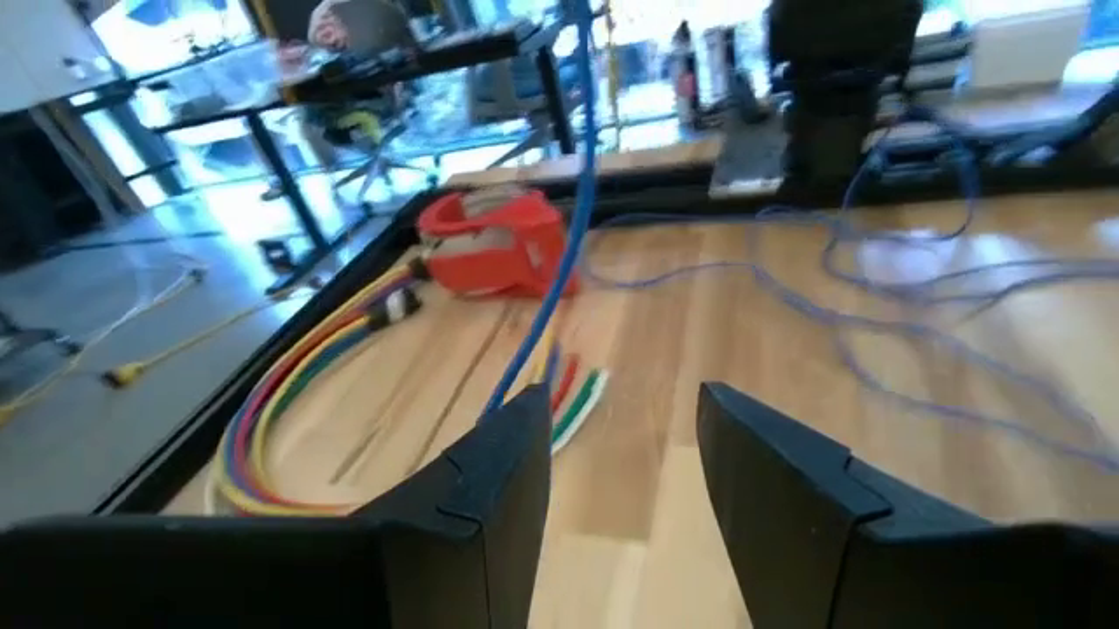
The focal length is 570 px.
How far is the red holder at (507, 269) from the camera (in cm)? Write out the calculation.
Physical size ≈ 6.0 cm
Edges: (491, 210), (491, 294)
Size in the image = 294 - 210 = 84 px
Distance = focal length · physical size / size in the image = 570 · 6.0 / 84 = 40.7 cm
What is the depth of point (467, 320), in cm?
41.3
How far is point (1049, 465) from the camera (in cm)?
22.1
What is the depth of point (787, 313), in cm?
33.6
